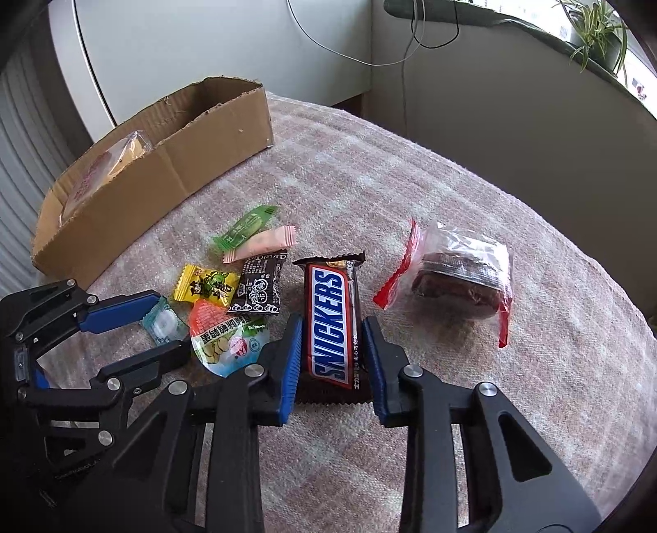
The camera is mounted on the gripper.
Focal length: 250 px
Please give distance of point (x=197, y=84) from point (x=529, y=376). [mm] 445
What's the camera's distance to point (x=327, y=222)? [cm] 17
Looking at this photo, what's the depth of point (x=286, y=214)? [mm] 175
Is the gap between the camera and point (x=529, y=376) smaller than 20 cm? Yes
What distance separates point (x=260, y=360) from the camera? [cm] 9
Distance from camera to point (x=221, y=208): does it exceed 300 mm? No
